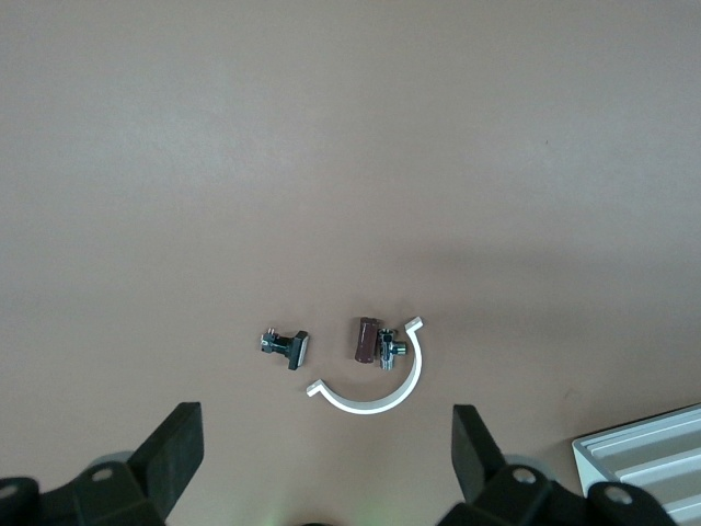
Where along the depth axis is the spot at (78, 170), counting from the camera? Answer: I'd estimate 574 mm.
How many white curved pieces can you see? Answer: One
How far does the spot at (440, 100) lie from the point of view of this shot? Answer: Around 575 mm.
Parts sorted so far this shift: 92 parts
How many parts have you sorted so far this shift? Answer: I have sorted 92 parts so far this shift.
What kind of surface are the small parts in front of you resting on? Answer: They are resting on a plain, smooth, greyish-beige surface.
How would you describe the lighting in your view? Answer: Soft and fairly dim
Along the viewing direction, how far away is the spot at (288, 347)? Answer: I'd say 608 mm.
